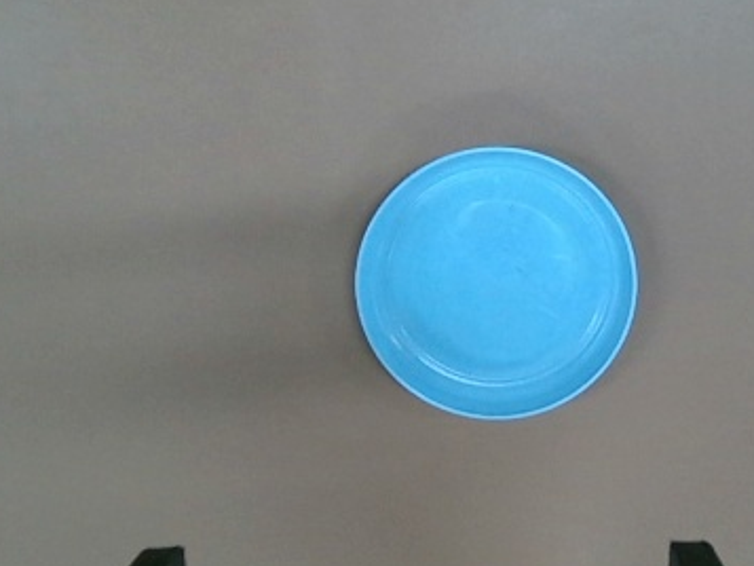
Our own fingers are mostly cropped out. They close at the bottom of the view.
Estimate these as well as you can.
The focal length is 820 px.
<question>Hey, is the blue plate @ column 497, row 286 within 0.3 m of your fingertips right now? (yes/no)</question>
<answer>No.</answer>
